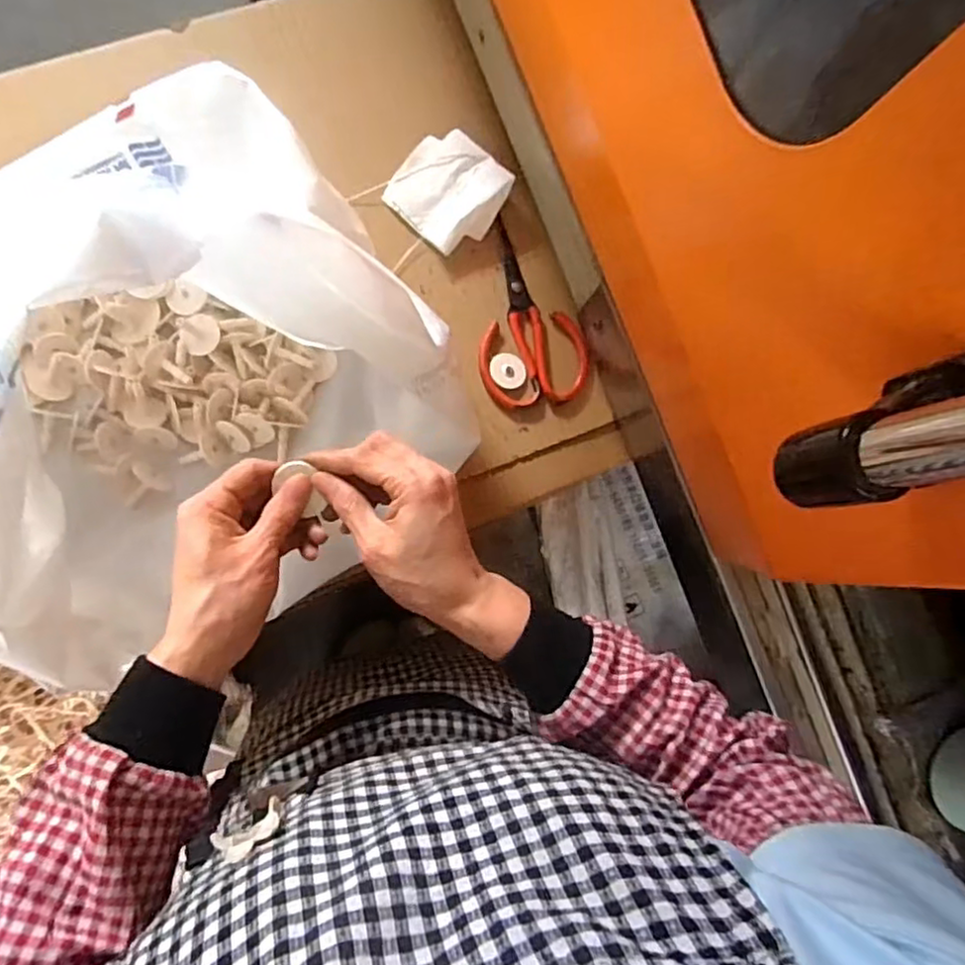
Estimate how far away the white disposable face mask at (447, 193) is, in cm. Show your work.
Opposite edges: (406, 157), (490, 228)
Actual span ≈ 10.9 cm
Span in pixels = sqrt((490 - 406)^2 + (228 - 157)^2) = 110 px
Focal length ≈ 660 px
Depth = focal length * actual span / span in pixels = 660 * 10.9 / 110 = 65.4 cm
